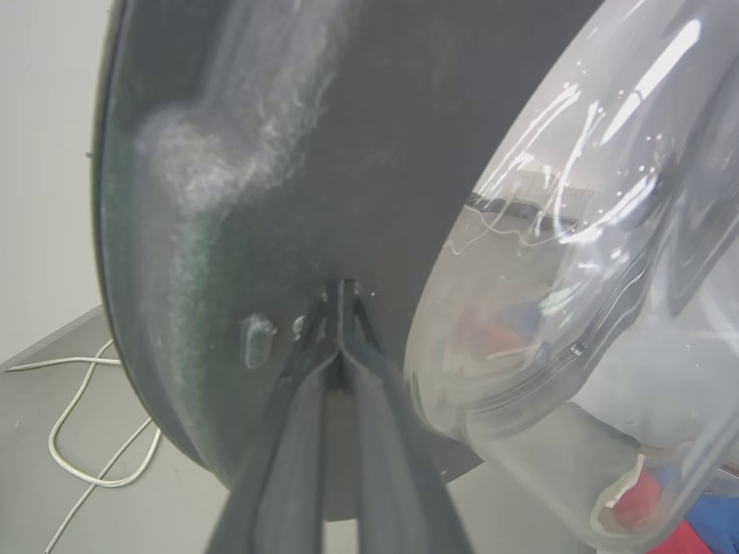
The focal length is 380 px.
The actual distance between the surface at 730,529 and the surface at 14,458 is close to 1.003 metres.
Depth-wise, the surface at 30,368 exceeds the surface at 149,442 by 0.117 metres.
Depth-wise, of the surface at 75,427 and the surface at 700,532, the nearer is the surface at 700,532.
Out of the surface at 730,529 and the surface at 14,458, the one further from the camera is the surface at 14,458.
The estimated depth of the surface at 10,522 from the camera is 0.524 metres.
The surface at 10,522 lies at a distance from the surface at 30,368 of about 0.329 metres.
